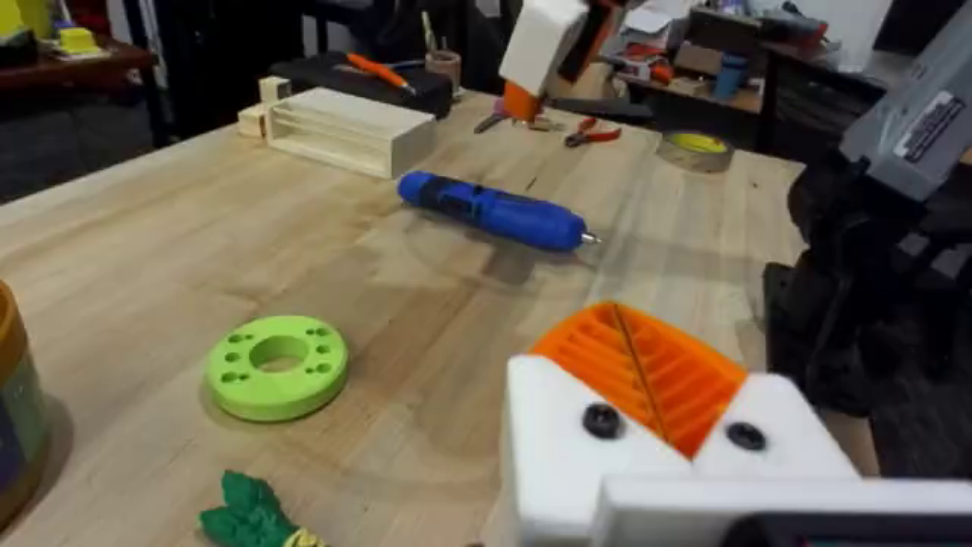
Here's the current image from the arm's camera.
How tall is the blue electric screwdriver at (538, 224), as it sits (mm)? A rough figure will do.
approx. 41 millimetres
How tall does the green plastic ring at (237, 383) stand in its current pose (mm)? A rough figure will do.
approx. 21 millimetres
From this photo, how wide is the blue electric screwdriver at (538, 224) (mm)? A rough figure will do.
approx. 43 millimetres
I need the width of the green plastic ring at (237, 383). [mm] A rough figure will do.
approx. 86 millimetres
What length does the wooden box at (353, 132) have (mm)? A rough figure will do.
approx. 211 millimetres
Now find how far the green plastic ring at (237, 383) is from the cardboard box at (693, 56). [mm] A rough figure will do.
approx. 1838 millimetres
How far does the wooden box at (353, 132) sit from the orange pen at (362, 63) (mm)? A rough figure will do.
approx. 225 millimetres
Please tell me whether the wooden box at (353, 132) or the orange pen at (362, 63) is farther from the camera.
the orange pen
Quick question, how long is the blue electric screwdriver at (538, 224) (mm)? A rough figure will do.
approx. 217 millimetres
